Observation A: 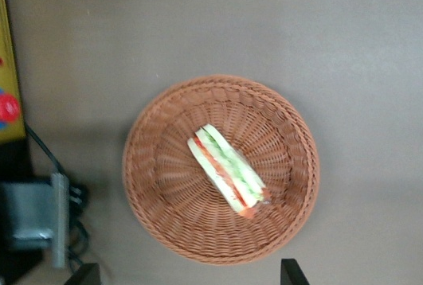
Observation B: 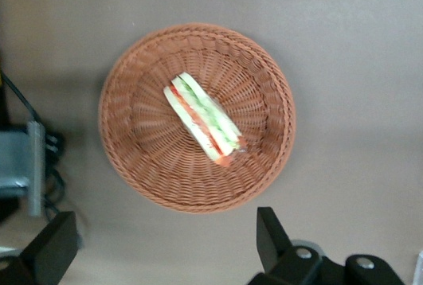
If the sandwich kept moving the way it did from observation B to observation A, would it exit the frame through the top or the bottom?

the bottom

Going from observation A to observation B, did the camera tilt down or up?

down

